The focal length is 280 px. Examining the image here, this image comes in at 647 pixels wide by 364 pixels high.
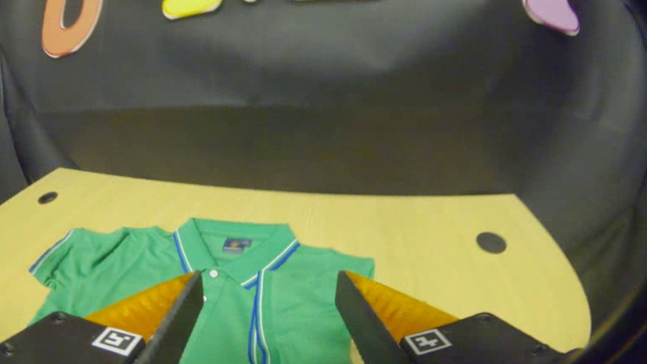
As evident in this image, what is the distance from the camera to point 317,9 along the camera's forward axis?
0.293 meters

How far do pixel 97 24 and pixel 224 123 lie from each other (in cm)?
38.1

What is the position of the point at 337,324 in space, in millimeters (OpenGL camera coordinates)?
(22, -164, -241)

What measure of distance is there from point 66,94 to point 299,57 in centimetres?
53.1

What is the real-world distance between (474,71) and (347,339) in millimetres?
397

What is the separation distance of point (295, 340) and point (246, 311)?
0.214 ft

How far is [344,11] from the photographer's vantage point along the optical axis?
29.0cm

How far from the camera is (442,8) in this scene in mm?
262

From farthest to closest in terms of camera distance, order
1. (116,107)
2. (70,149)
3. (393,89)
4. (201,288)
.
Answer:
(70,149) → (116,107) → (393,89) → (201,288)

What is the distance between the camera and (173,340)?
81 mm

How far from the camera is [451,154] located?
15.70 inches

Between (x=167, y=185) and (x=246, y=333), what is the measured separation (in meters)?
0.376

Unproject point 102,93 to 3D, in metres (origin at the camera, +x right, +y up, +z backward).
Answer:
(-0.418, 0.191, -0.365)

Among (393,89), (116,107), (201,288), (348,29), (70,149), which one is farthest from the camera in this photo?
(70,149)

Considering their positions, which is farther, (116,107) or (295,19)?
(116,107)

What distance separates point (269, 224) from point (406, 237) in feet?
0.662

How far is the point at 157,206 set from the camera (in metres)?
0.404

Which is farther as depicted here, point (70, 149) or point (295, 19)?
point (70, 149)

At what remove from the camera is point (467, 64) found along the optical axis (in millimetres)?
303

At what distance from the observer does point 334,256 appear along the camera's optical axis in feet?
1.124

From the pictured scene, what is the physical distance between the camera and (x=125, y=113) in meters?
0.387

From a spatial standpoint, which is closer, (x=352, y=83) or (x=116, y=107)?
(x=352, y=83)

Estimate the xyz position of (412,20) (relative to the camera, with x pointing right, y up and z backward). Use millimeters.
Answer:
(131, 230, -281)
